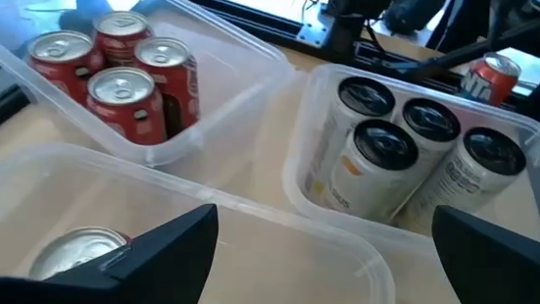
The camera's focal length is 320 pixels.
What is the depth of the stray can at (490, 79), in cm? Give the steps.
Real size ~ 7.1 cm
Edges: (468, 68), (511, 90)
Size in pixels = sqrt((511 - 468)**2 + (90 - 68)**2) = 48 px
Distance = focal length * real size / size in pixels = 320 * 7.1 / 48 = 47.3 cm
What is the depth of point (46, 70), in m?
0.30
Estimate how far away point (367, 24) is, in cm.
58.0
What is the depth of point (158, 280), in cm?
7.0
